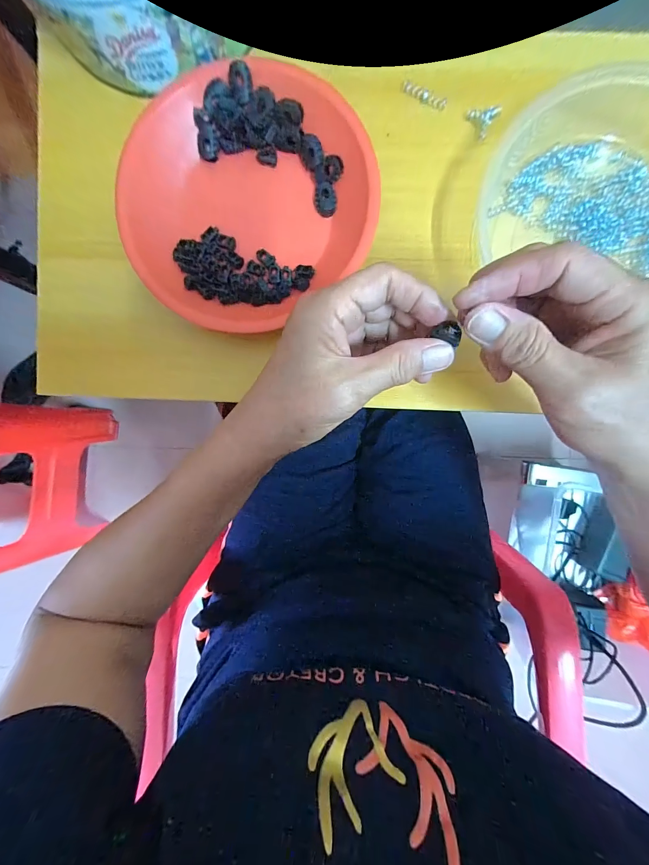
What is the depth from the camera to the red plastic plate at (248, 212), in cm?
25.4
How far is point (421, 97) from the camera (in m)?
0.255
